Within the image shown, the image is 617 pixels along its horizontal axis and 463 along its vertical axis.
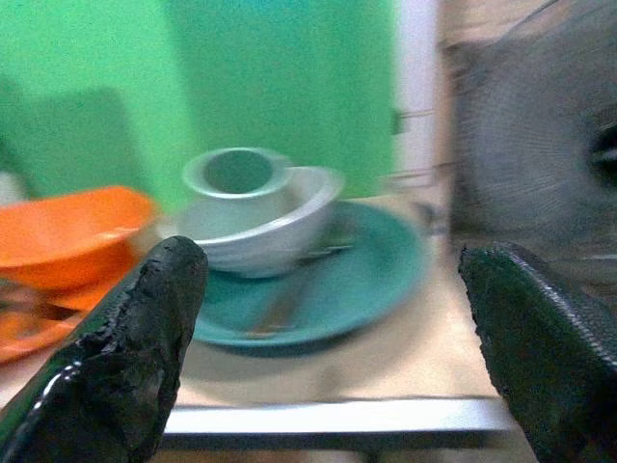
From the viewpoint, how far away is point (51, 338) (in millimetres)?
289

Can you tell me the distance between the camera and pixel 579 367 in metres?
0.060

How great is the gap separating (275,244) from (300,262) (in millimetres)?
51

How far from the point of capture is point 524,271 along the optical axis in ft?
0.248

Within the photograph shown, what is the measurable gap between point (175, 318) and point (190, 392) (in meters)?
0.191

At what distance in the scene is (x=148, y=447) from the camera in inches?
2.70

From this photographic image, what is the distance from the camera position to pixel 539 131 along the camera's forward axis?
57.8 centimetres

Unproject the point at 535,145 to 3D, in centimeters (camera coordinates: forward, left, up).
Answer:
(59.0, -34.1, 12.5)

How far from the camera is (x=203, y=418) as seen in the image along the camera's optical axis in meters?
0.225

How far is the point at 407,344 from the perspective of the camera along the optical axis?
0.252 meters

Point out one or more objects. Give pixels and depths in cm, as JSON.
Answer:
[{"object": "teal plate", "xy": [337, 289], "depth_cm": 30.8}, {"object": "pale grey-green bowl", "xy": [279, 231], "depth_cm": 28.0}, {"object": "utensil", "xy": [279, 305], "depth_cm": 29.5}]

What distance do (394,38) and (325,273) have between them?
0.269 m

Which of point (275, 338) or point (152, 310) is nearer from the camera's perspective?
point (152, 310)

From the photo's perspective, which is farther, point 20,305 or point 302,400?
point 20,305

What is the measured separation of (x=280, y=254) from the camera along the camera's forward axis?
0.299m

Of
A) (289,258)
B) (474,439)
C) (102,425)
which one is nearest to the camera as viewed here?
(102,425)

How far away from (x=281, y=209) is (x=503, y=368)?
0.254 metres

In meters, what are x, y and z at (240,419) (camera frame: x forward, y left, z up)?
(0.221, 0.039, -0.108)
